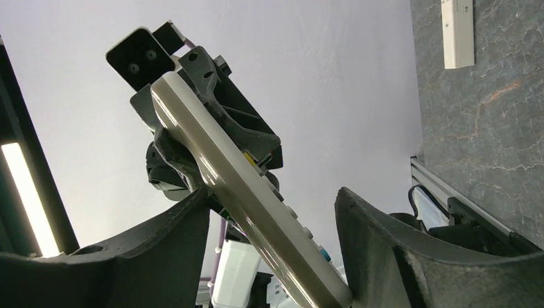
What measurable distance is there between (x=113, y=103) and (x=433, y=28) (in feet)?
2.301

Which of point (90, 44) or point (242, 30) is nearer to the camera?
point (242, 30)

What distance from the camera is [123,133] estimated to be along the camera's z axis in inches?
29.64

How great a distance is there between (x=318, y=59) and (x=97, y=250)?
64.3 centimetres

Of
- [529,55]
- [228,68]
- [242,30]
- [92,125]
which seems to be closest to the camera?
[228,68]

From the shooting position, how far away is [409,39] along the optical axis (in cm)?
62.1

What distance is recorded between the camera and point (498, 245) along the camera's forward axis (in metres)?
0.351

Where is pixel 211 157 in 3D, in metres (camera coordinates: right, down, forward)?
(-0.025, 0.002, 0.127)

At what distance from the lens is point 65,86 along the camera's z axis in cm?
74.2

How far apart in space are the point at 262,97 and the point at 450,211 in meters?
0.437

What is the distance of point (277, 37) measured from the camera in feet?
2.157

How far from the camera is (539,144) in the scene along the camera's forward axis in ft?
0.908

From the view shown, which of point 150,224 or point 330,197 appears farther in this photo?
point 330,197

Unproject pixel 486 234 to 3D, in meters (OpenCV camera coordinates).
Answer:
(0.273, 0.103, 0.371)

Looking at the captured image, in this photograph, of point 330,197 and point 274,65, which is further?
point 330,197

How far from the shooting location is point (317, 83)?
0.668 m

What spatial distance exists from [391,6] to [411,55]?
109mm

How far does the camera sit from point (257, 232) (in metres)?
0.120

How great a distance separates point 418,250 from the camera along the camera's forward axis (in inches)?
2.82

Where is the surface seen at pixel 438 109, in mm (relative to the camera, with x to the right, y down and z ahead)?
(278, -75, 495)

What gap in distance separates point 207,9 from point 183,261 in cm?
67.0

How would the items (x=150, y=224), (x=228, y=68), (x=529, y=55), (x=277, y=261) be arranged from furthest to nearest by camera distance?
(x=529, y=55) > (x=228, y=68) > (x=277, y=261) > (x=150, y=224)

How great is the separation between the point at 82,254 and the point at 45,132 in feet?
2.938
